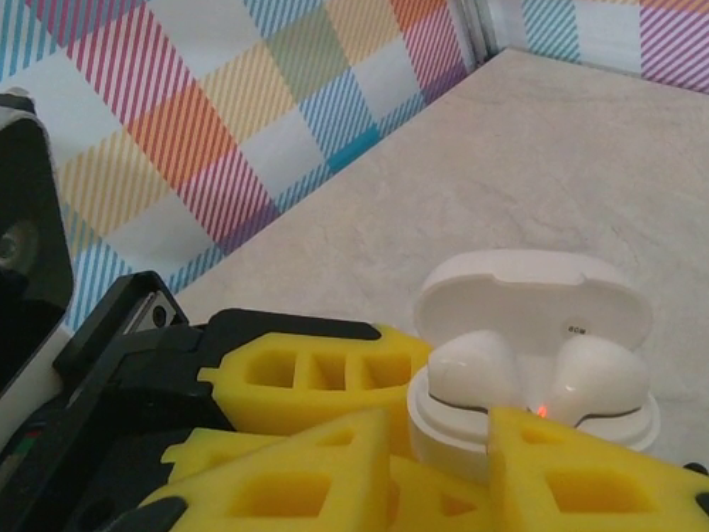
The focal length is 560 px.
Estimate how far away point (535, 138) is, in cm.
61.3
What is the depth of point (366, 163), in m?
0.676
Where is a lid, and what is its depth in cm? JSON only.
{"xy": [539, 297], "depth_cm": 10.3}
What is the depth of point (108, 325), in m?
0.135
